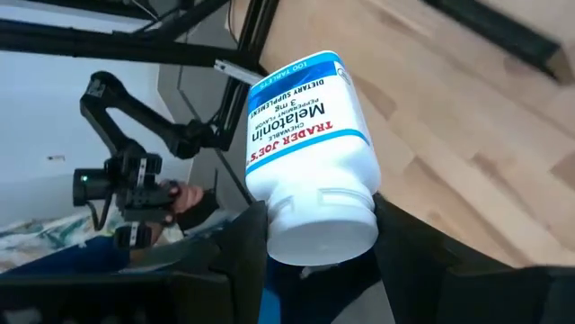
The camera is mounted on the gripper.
Please tell me how long the white bottle is. Tell me briefly.
Answer:
Probably 8.4 cm.
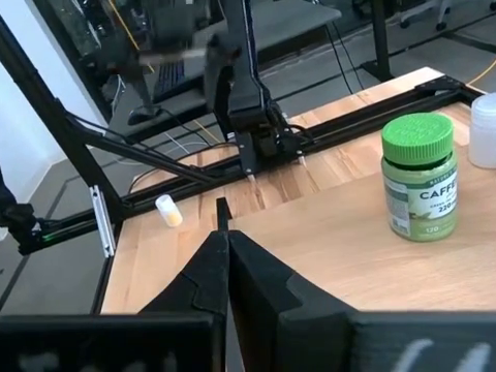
Please tell me how long the green bottle is. Tell me briefly.
Answer:
Probably 10.2 cm.
